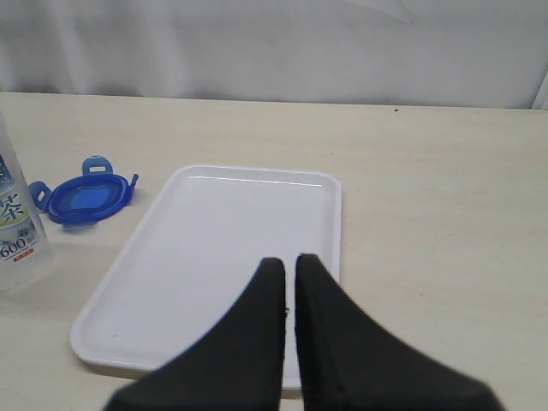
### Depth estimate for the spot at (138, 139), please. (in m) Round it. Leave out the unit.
0.61

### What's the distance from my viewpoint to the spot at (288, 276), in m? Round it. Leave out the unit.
0.38

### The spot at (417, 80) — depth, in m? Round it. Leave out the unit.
0.66

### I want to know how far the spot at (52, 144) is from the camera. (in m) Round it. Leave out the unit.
0.60

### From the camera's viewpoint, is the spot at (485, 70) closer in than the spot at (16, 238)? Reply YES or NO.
NO

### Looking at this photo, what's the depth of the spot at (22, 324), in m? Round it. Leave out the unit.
0.35

